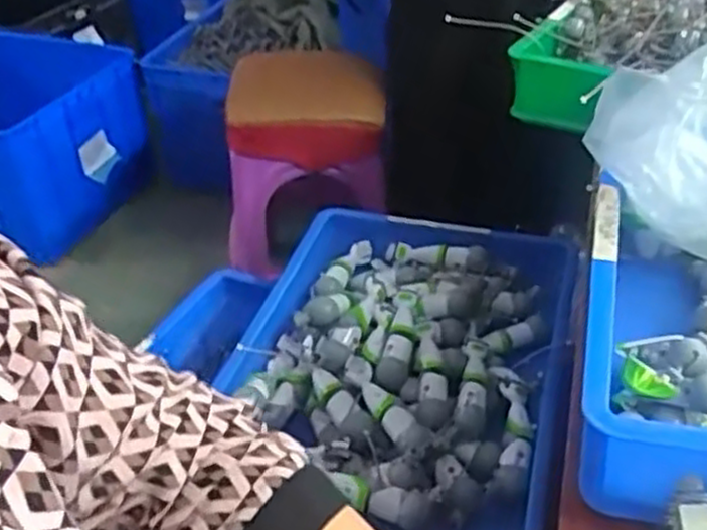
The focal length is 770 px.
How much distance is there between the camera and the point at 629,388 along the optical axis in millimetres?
458

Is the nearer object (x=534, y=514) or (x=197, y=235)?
(x=534, y=514)

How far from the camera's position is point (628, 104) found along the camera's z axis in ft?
1.755

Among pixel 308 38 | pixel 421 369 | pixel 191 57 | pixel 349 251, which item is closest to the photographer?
pixel 421 369

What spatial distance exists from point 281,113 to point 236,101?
110 millimetres

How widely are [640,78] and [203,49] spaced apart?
6.074ft

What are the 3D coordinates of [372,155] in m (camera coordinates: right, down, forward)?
(0.039, -0.209, 1.469)

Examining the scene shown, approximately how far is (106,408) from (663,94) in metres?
0.393

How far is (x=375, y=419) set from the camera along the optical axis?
0.826m

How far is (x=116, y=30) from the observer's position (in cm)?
245.3

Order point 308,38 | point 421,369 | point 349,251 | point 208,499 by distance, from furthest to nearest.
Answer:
1. point 308,38
2. point 349,251
3. point 421,369
4. point 208,499

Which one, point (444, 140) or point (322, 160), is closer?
point (322, 160)

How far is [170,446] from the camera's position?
1.144ft

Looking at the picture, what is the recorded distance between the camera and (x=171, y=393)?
363 millimetres

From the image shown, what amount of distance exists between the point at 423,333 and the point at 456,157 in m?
0.944

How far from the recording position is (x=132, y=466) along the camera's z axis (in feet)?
1.089

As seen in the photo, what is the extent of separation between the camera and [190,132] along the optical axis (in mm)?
2065

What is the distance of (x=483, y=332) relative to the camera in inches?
39.34

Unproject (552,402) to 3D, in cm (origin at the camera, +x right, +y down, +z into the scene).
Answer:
(21.7, 15.0, 81.8)

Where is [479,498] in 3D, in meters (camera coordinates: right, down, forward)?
(0.129, 0.238, 0.781)

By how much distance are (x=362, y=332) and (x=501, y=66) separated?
0.747m

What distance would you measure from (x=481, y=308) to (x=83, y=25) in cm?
185.0
